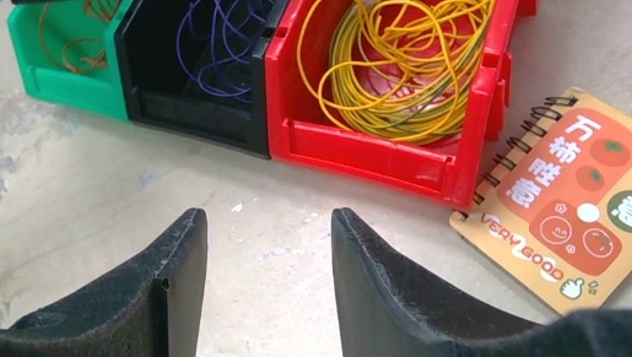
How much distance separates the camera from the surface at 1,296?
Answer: ~391 millimetres
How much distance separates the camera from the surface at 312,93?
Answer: ~324 millimetres
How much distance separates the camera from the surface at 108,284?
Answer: ~89 millimetres
